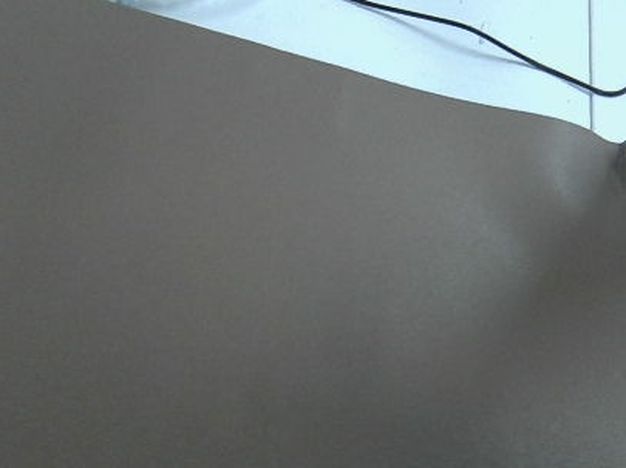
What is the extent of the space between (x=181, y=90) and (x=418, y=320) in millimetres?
127

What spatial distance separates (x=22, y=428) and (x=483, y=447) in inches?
5.42

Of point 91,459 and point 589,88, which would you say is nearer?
point 91,459

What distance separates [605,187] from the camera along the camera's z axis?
29.1 centimetres

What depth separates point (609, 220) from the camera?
0.283m

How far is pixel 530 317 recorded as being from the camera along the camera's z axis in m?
0.255

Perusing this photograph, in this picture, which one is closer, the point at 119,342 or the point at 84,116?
the point at 119,342

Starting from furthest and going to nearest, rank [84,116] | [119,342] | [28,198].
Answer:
[84,116]
[28,198]
[119,342]

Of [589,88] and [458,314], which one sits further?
[589,88]

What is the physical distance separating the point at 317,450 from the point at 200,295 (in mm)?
63

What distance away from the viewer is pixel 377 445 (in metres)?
0.223

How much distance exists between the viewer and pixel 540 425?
0.767ft

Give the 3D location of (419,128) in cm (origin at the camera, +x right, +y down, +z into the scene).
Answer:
(4.4, -4.3, 29.3)

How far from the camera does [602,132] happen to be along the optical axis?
459 mm

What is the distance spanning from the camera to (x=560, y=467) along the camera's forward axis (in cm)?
22.8

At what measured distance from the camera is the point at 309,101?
29.2cm

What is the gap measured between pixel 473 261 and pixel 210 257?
0.096 m

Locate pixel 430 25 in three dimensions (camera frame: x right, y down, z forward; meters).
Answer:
(0.080, -0.142, 0.483)

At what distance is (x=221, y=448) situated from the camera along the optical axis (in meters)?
0.216

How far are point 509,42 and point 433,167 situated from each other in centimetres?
24.7

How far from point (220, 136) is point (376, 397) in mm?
114

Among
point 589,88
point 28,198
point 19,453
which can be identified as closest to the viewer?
point 19,453

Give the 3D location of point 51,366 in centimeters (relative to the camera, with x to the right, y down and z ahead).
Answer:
(-7.7, 3.9, 22.1)
